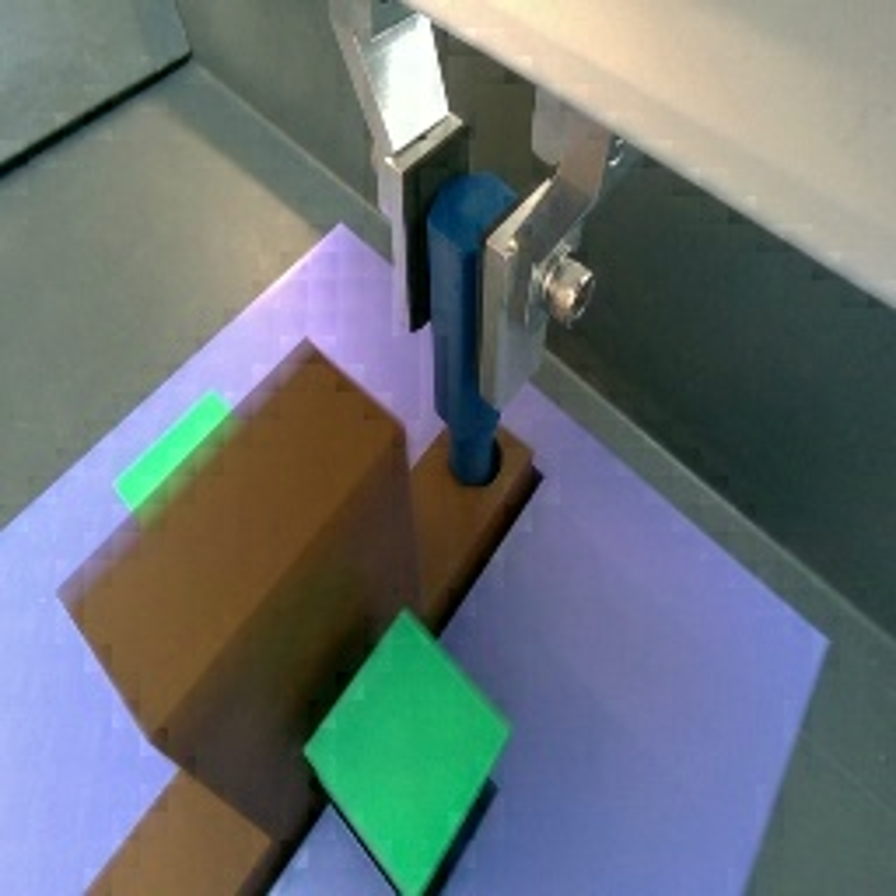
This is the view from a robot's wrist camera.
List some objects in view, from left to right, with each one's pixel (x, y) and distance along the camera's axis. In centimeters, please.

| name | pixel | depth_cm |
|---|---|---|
| green block | [169, 453] | 13.6 |
| brown block | [190, 841] | 13.9 |
| brown block | [232, 621] | 8.8 |
| green block | [411, 747] | 10.9 |
| brown block | [460, 530] | 17.9 |
| purple board | [652, 691] | 16.9 |

